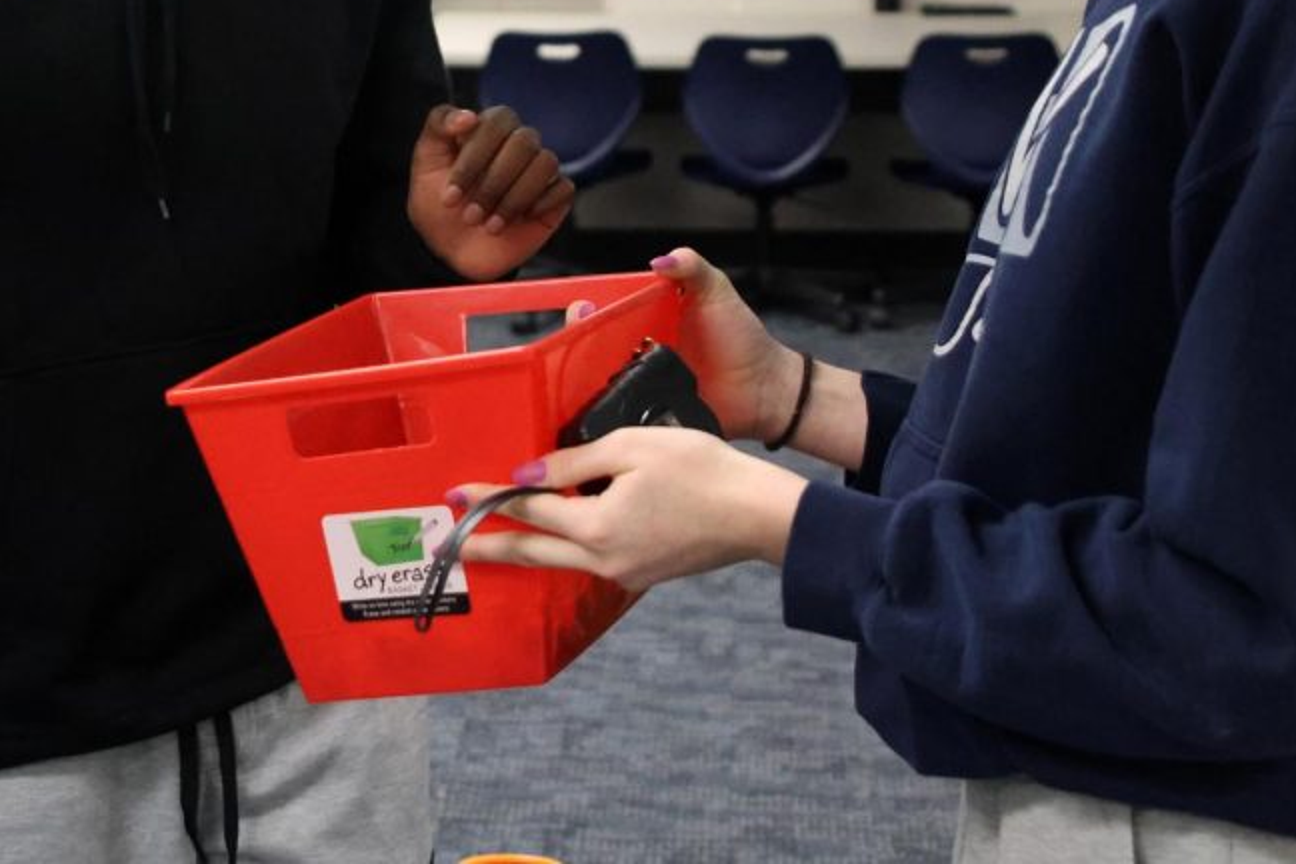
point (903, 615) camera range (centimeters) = 159
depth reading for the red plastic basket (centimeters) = 167
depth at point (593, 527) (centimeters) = 163
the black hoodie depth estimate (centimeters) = 188
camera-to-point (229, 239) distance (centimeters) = 192
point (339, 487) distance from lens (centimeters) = 167
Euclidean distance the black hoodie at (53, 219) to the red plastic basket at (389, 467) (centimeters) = 31
